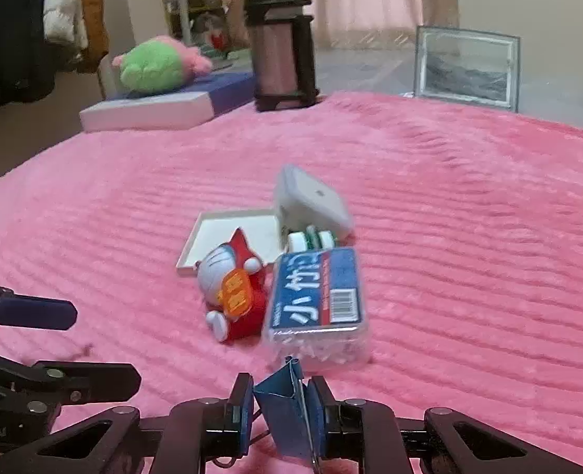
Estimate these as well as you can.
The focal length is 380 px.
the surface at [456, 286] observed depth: 0.245 meters
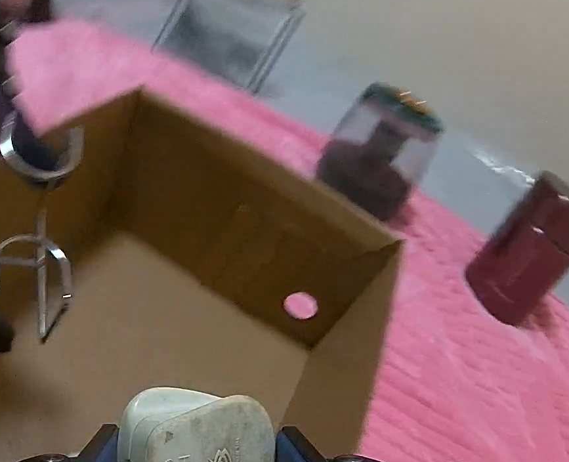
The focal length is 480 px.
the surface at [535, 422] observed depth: 0.459 meters
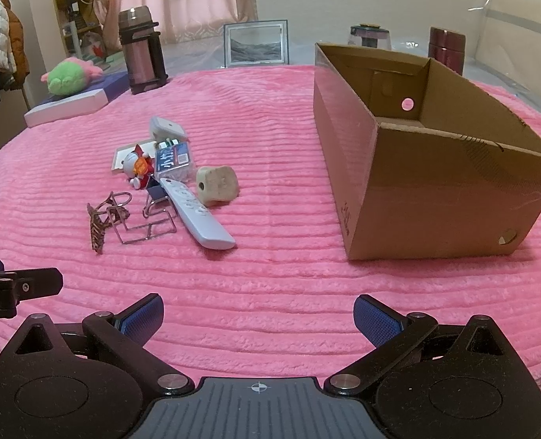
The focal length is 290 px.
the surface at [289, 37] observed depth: 1.273 meters
